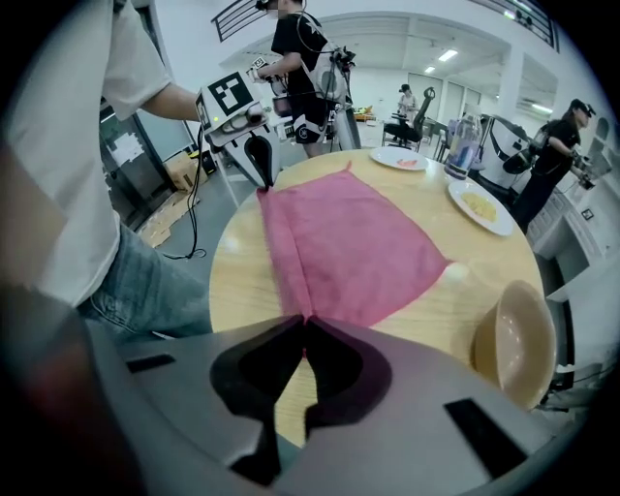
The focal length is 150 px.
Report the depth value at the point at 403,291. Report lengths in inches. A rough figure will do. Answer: 5
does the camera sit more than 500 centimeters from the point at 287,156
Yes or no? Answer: No.
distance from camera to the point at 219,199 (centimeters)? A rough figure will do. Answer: 184
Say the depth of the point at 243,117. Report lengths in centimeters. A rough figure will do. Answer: 17
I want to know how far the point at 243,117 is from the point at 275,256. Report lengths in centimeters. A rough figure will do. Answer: 22
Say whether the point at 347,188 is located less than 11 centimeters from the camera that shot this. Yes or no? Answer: No.
